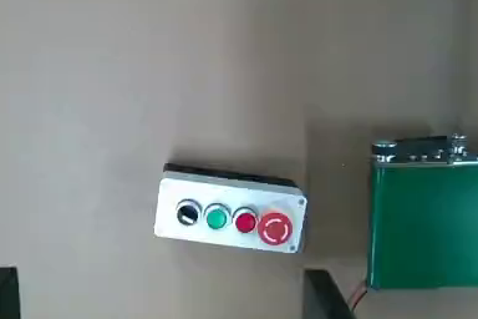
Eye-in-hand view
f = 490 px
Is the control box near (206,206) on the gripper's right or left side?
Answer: right
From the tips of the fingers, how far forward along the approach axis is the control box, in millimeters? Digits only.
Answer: 389
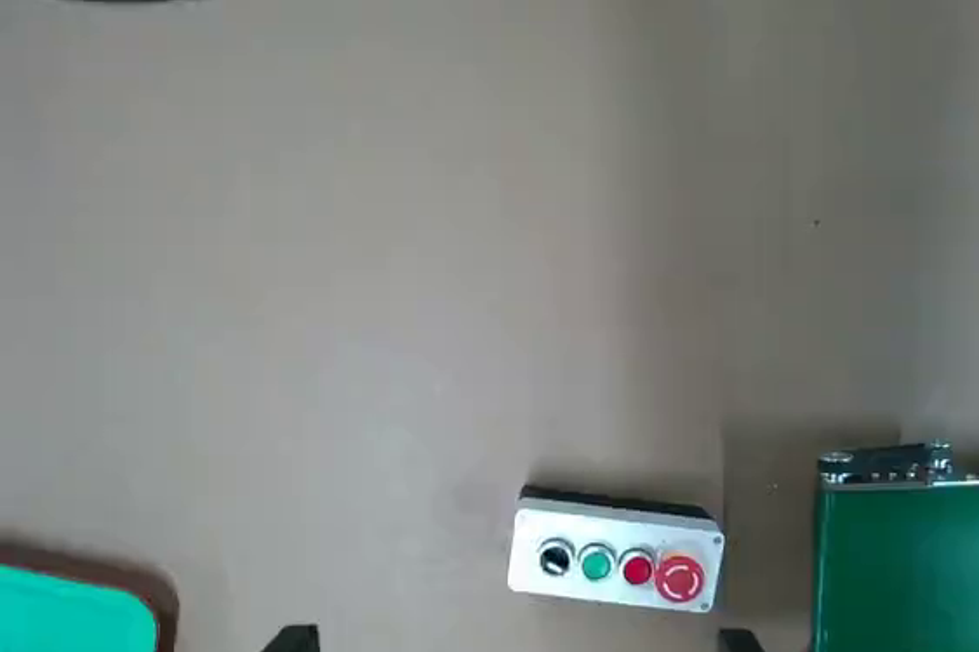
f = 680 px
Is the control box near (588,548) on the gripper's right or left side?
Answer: right
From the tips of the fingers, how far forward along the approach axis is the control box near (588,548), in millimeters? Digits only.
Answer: 374
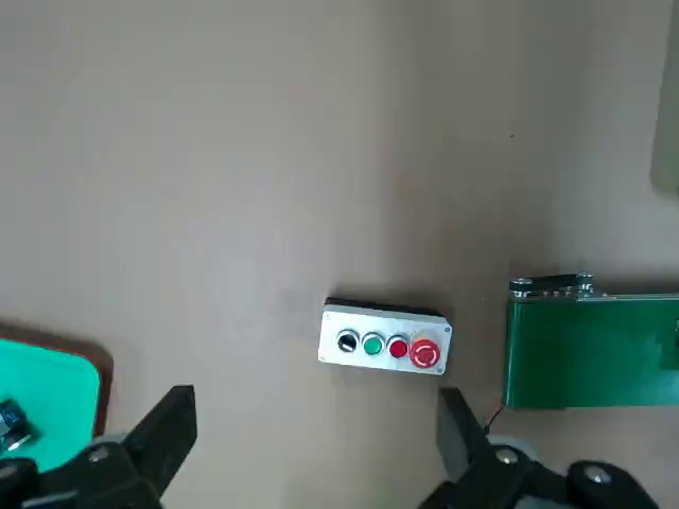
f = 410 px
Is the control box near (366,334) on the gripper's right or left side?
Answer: right
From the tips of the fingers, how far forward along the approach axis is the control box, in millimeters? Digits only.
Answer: 370
